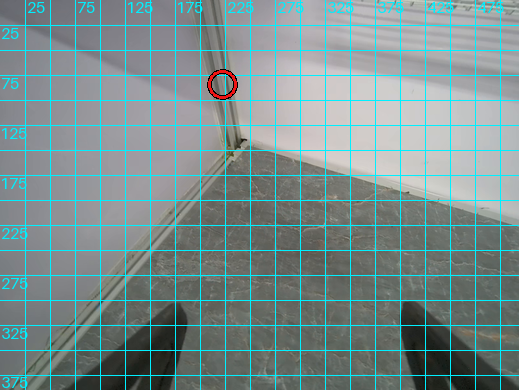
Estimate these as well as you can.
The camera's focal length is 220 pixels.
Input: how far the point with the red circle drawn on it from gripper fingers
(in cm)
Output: 43.0 centimeters
